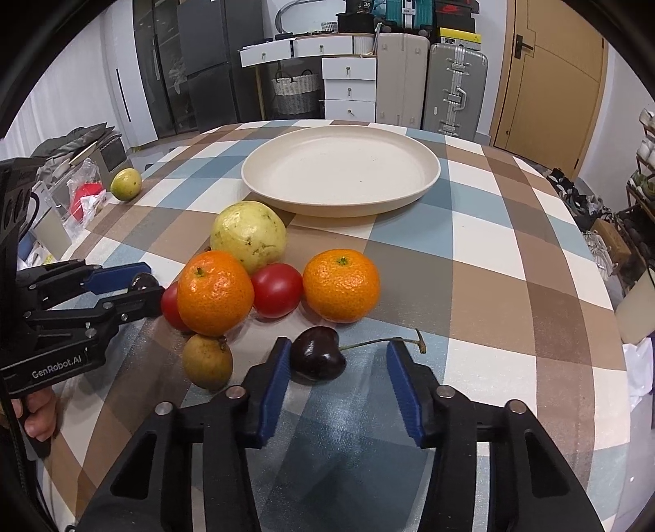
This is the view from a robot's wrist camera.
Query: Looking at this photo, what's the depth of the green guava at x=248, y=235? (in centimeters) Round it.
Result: 15 centimeters
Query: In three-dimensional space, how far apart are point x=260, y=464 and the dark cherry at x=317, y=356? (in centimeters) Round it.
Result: 7 centimeters
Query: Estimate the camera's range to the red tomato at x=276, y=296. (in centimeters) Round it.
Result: 15 centimeters
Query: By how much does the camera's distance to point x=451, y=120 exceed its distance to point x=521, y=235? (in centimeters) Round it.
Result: 116 centimeters
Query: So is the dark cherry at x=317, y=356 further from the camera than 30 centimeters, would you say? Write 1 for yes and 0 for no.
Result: 0
